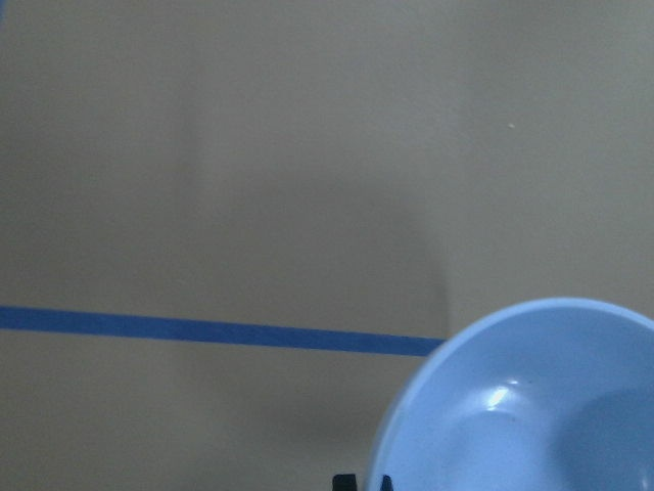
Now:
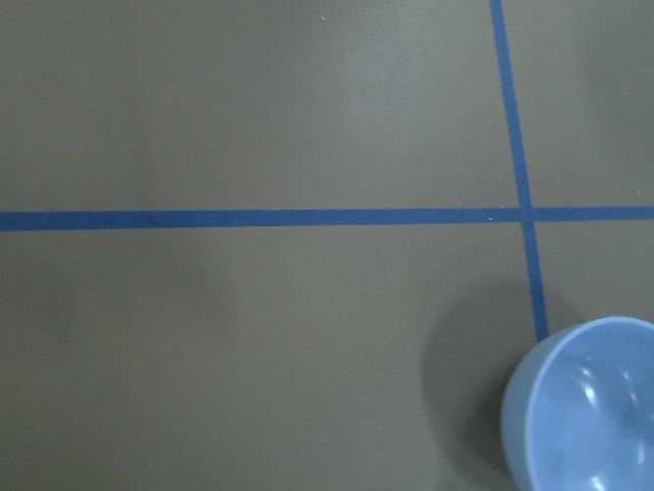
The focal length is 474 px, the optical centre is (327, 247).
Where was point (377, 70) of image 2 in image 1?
[552, 188]
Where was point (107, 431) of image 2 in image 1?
out of view
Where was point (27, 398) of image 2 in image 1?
out of view
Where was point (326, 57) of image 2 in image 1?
[503, 169]
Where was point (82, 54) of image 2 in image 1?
[249, 140]
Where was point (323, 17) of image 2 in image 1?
[505, 123]
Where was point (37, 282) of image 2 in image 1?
[172, 402]
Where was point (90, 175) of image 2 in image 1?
[242, 283]
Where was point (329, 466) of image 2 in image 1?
out of view
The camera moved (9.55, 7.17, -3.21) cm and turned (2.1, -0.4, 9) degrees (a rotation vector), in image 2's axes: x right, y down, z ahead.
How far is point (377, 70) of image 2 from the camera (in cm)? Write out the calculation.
Match in image 1: (552, 188)
Lens distortion: small
With the camera's turn undone = (552, 188) rotated by (-2.1, 0.4, -9) degrees = (544, 171)
Shift in x = 544 - 377 = 167 px
Pixels from centre = 544 - 327 = 217 px
Depth = (focal length × move right - pixels from centre × move ahead) / shift = (474 × 9.55 - 217 × (-3.21)) / 167 = (4526.7 - (-696.57)) / 167 = 5223.27 / 167 = 31.3 cm
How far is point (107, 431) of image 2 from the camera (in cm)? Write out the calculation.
Match in image 1: out of view, so can't triangulate
Depth ≈ 24.9 cm
